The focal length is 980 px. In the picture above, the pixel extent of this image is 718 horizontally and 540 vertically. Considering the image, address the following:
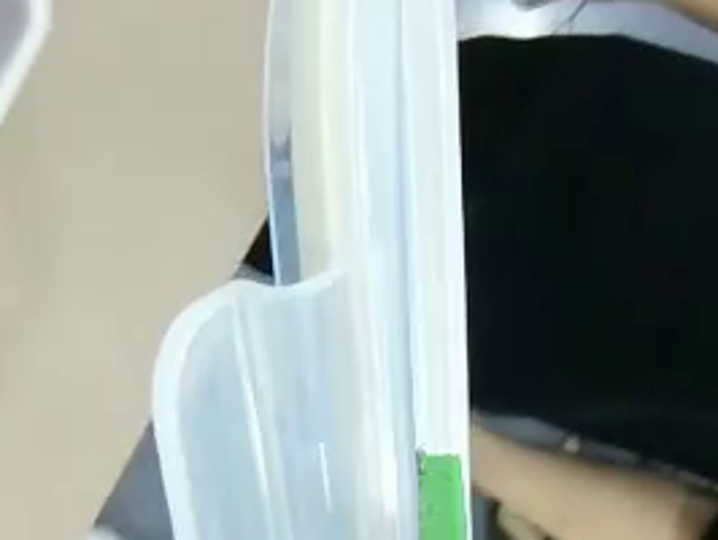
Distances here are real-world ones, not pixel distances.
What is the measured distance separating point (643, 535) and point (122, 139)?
44.7 centimetres

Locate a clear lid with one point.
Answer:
(327, 446)

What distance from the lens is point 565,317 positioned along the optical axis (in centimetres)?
68.7

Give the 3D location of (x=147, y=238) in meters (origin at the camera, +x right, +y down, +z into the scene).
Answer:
(-0.128, -0.019, 0.585)

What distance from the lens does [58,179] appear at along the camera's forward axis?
0.536 m

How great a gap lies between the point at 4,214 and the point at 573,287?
38.7cm

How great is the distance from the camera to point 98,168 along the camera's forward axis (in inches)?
21.72

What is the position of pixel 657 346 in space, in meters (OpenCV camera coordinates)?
(0.199, 0.051, 0.635)

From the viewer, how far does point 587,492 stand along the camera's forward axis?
705mm

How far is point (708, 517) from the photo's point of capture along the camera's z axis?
639 millimetres

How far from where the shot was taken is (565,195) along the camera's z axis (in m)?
0.701

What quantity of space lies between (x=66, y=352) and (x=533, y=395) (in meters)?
0.332

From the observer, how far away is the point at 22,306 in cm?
54.2

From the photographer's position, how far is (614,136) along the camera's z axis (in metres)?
0.692
